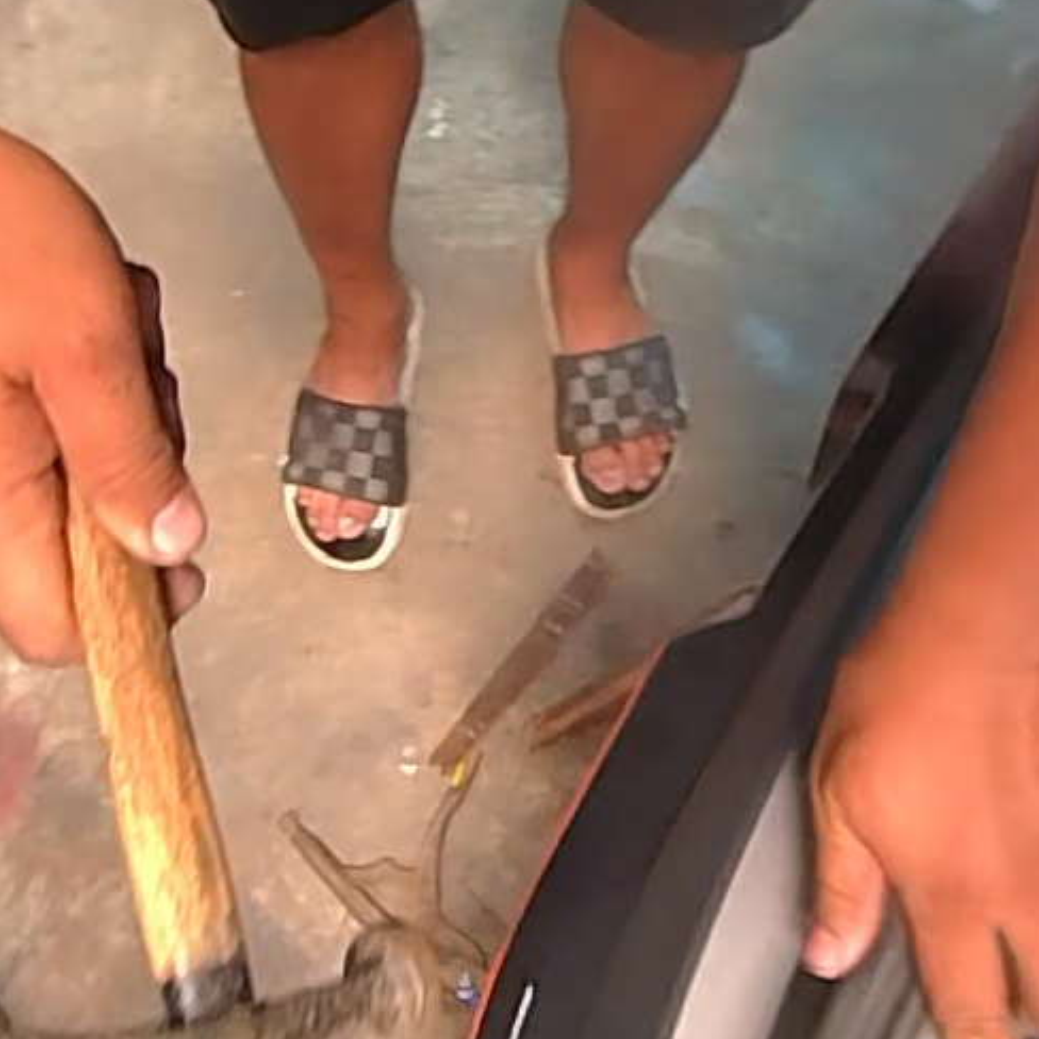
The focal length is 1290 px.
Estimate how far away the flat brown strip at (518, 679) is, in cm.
115.8
